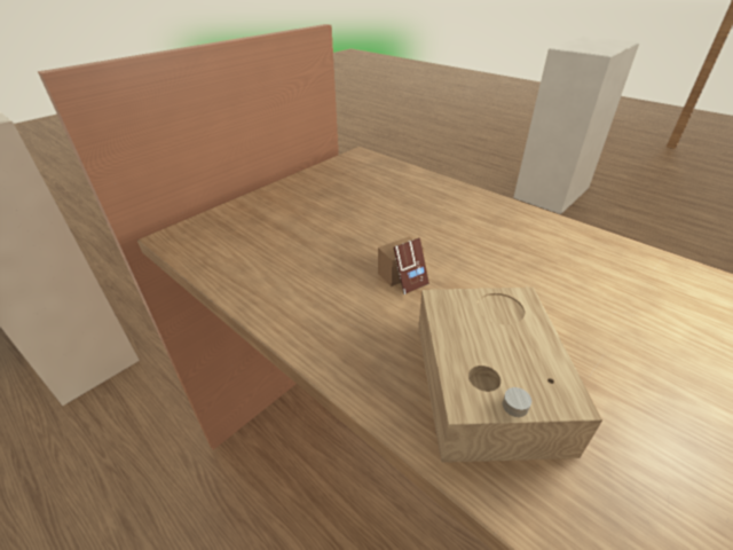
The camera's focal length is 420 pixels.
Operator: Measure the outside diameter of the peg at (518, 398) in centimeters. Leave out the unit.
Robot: 2.4
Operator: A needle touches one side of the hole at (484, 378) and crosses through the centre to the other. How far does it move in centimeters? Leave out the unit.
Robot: 3.2
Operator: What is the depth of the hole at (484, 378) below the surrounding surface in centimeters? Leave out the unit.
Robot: 1.6
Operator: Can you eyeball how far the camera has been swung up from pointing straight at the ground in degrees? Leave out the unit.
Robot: 52
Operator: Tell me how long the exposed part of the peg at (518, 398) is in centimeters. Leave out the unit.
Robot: 1.2
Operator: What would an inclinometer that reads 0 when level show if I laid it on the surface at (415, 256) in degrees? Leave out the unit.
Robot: 65
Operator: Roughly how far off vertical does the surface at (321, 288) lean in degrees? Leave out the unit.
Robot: 90
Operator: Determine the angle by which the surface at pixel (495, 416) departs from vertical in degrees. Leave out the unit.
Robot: 89
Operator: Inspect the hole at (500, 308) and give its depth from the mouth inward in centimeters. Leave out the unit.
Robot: 0.3
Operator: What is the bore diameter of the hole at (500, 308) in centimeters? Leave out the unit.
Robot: 5.5
